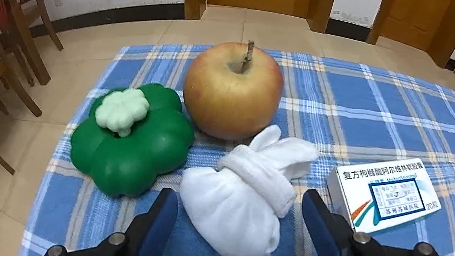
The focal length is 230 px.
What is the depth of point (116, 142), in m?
0.133
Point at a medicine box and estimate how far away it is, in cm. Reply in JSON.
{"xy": [384, 198], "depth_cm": 12.7}
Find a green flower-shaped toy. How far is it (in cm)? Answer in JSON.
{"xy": [132, 143], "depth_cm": 13.5}
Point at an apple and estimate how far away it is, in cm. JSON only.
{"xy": [232, 88], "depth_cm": 13.4}
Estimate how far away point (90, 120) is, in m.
0.141
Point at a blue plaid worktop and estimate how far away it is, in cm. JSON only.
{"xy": [377, 109], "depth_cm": 20.9}
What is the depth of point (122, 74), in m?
0.219
